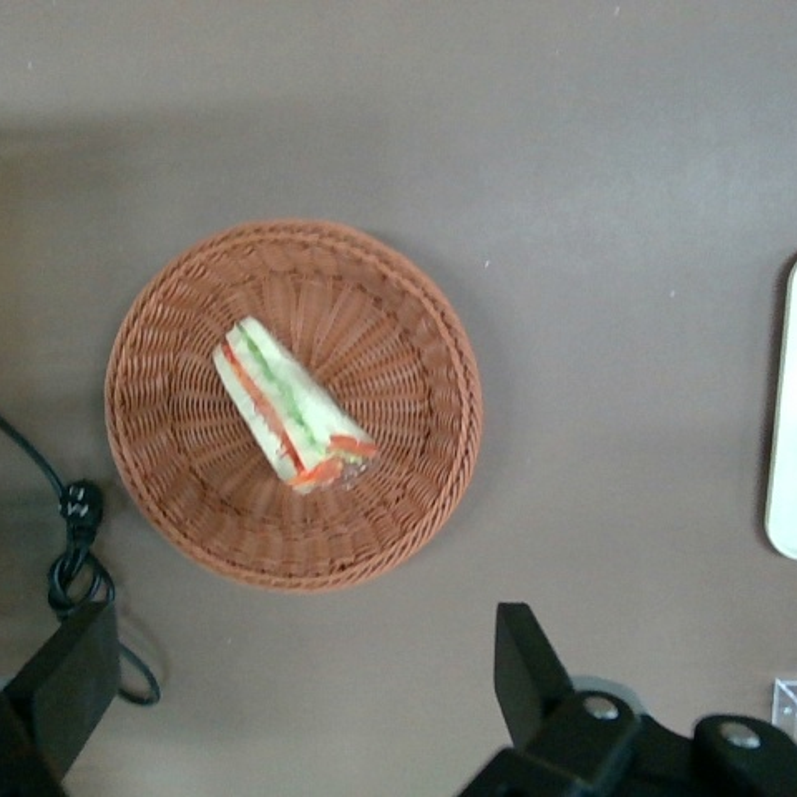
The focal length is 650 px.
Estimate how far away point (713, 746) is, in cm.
9.4
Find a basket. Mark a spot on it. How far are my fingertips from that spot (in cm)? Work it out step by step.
Where the fingertips would meet: at (312, 613), depth: about 16.3 cm
Basket: at (361, 316), depth: about 51.6 cm
Ahead = object depth - fingertip depth = 51.6 - 16.3 = 35.3 cm
Right of the fingertips: about 1.3 cm
Down from the fingertips: about -12.5 cm
Straight-line distance = sqrt(ahead^2 + right^2 + down^2) = sqrt(35.3^2 + 1.3^2 + (-12.5)^2) = 37.5 cm
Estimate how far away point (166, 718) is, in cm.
61.7
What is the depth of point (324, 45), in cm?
49.4
